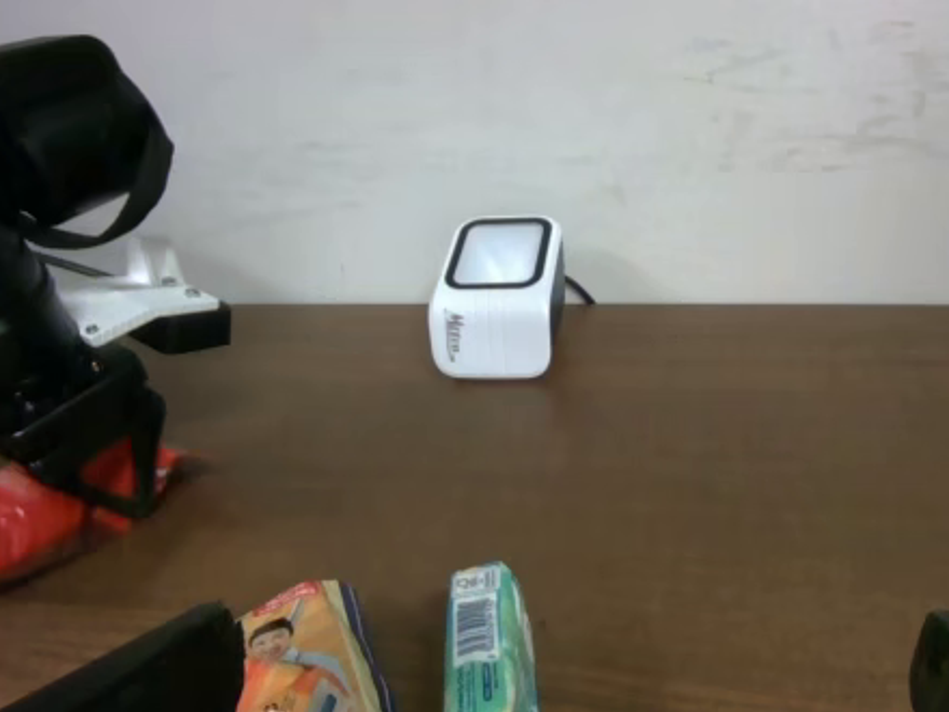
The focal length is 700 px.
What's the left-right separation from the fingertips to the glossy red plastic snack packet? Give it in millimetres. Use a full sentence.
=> I need to move sideways to line up with the glossy red plastic snack packet, and the move is 276 millimeters left.
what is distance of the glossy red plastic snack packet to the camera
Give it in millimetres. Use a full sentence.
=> The glossy red plastic snack packet is at a depth of 334 millimeters.
